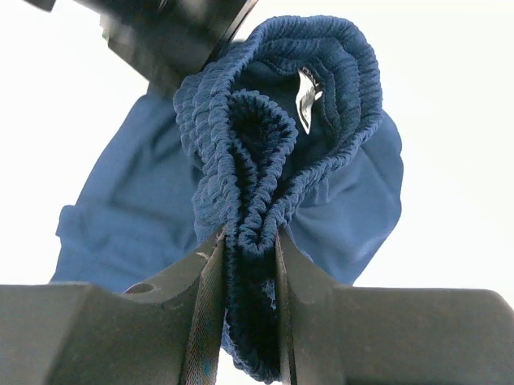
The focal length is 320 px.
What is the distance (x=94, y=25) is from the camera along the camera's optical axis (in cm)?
29.2

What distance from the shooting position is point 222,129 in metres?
0.150

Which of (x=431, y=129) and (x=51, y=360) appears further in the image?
(x=431, y=129)

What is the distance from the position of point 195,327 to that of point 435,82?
33.8cm

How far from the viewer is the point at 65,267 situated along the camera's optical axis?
0.991 ft

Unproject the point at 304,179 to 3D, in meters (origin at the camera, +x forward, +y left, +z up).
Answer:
(0.149, -0.022, 0.006)

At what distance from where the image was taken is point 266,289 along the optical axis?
13.1 centimetres

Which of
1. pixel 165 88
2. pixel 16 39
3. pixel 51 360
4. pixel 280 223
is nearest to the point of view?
pixel 51 360

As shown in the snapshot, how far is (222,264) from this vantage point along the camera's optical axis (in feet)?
0.396

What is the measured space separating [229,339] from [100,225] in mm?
219

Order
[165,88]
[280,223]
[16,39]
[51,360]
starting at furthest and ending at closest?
[16,39] → [165,88] → [280,223] → [51,360]

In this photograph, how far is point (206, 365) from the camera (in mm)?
91

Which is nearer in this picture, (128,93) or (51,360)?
(51,360)

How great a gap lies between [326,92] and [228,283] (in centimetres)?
13.1

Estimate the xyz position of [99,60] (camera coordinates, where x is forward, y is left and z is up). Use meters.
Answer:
(0.294, 0.145, 0.122)

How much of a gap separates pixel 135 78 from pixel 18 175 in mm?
140

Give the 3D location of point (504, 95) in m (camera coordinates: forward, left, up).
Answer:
(0.318, -0.256, 0.101)

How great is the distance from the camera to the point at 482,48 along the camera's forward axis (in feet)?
1.031

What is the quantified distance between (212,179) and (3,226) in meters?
0.265

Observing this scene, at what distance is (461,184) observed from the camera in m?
0.321

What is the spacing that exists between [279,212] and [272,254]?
0.018 m

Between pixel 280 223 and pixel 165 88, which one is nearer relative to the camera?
pixel 280 223

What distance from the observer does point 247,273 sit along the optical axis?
5.05 inches
